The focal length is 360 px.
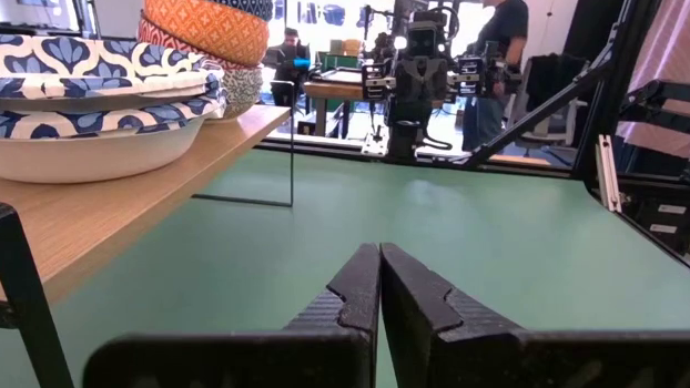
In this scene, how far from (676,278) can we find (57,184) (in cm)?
66.7

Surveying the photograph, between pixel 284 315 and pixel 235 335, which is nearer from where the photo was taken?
pixel 235 335

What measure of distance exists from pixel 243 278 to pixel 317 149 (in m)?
0.541

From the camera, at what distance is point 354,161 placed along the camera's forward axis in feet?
2.853

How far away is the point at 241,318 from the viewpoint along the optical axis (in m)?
0.343

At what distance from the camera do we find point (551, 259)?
1.601 feet

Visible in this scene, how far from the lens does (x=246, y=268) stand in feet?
1.381

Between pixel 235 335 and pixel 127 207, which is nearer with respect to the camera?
pixel 235 335

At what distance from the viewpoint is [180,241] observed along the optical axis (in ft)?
1.529

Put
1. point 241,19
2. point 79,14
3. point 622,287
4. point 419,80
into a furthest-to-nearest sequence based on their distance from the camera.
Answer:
point 79,14
point 419,80
point 622,287
point 241,19

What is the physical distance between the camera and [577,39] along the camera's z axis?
2.875m

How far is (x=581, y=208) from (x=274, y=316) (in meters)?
0.620

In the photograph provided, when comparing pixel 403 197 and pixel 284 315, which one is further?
pixel 403 197

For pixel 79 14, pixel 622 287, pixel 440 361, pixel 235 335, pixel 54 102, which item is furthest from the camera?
pixel 79 14

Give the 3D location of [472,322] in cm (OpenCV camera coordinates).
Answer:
(2.1, 2.2, 6.0)

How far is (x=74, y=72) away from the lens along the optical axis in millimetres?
283

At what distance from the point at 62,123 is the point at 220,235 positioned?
1.091 feet

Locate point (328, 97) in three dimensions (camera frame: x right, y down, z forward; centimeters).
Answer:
(-8.5, -50.8, 188.5)

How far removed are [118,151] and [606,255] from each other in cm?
60.2

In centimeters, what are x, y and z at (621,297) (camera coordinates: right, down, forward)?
(32.8, 12.3, 42.0)

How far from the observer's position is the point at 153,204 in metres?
0.209

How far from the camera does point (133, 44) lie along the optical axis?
0.299 m

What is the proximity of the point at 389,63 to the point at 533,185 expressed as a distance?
1.437ft
